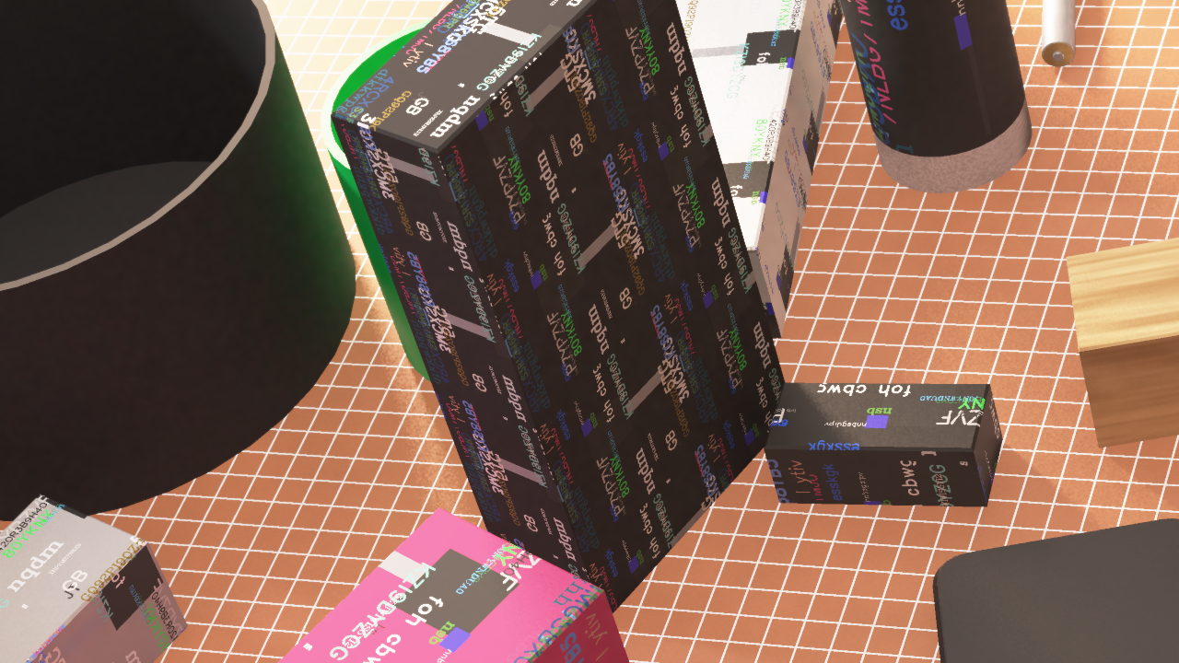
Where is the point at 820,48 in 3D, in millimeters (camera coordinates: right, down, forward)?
(74, -91, 1138)

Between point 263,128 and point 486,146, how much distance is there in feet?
0.575

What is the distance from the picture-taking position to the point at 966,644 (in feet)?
3.116

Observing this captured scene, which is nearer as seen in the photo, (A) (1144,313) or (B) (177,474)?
(A) (1144,313)

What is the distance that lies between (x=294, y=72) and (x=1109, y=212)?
30.5cm

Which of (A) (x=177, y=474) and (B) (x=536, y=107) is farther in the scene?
(A) (x=177, y=474)

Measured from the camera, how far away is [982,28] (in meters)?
1.061

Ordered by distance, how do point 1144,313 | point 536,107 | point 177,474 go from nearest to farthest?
point 536,107 → point 1144,313 → point 177,474

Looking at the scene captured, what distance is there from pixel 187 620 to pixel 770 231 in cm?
20.7

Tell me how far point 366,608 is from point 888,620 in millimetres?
153

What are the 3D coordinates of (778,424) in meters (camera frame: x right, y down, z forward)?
(0.054, 0.026, 1.006)

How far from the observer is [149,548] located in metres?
1.015

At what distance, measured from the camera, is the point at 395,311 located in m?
1.078

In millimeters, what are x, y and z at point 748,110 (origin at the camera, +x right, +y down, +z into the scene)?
(49, -68, 1089)

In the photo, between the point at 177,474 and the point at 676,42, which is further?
the point at 177,474

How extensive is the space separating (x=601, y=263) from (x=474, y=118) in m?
0.075

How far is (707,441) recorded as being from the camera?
1011 millimetres

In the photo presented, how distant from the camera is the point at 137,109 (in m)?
1.184

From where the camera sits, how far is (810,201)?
1110mm

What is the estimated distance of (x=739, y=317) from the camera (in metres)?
1.005

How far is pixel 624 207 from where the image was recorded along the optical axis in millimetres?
948

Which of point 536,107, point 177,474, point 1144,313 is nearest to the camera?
point 536,107
